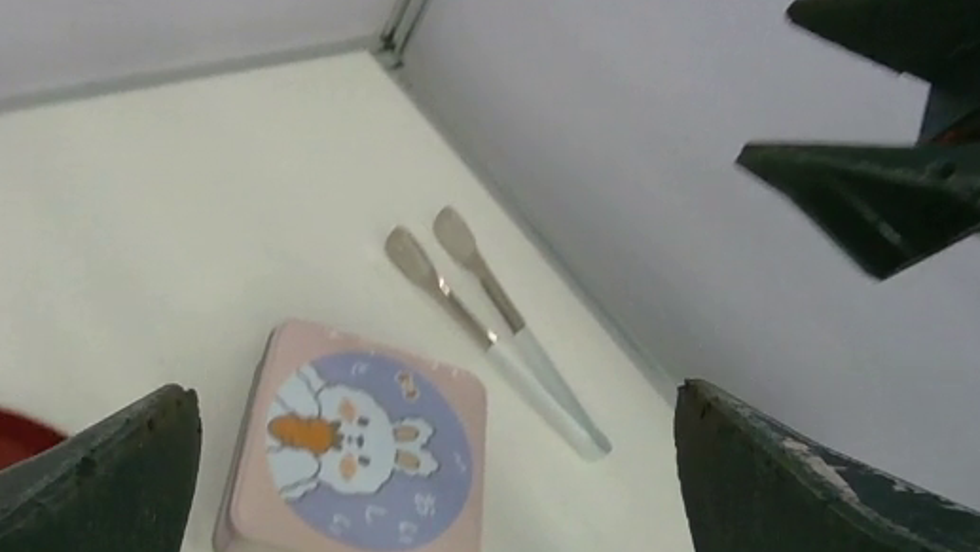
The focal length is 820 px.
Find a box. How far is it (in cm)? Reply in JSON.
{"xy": [351, 509], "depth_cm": 57.3}
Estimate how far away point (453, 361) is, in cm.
76.7
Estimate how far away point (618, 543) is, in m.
0.723
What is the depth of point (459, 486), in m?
0.616
